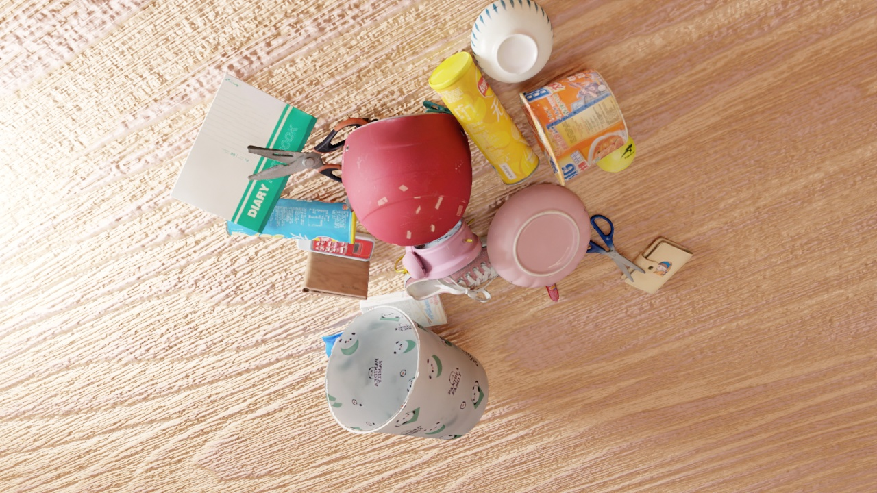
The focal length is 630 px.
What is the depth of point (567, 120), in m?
0.866
